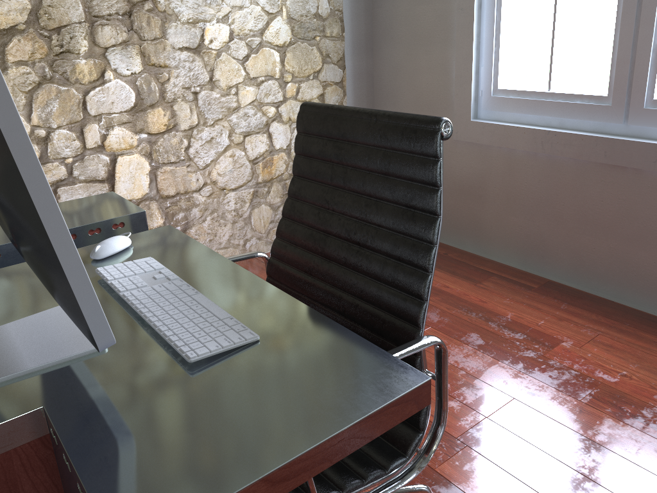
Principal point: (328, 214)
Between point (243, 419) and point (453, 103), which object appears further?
point (453, 103)

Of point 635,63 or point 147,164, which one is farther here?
point 147,164

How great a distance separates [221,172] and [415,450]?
2.05 m

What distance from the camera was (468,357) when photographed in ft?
6.87

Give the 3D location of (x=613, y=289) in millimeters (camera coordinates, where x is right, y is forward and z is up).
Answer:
(1253, 2501, -328)

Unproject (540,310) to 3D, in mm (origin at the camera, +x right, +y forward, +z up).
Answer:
(895, 2399, -404)

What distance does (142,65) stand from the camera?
2.50 meters

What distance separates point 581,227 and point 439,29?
121cm

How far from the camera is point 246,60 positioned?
2817 millimetres

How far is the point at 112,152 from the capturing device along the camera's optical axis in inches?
98.8

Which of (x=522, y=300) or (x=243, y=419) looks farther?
(x=522, y=300)

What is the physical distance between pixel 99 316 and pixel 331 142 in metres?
0.65

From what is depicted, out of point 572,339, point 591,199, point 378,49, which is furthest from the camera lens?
point 378,49

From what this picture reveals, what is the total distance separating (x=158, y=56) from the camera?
2.54 metres

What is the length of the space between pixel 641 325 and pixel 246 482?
212 centimetres

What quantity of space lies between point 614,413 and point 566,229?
103 cm

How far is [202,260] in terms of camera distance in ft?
3.90

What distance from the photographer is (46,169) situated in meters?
2.36

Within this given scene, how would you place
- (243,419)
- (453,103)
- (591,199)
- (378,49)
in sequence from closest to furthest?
(243,419) < (591,199) < (453,103) < (378,49)

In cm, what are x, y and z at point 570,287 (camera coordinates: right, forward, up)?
(110, 258, -33)

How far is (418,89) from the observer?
313 centimetres

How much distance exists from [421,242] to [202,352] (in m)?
0.45

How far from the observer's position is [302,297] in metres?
1.29
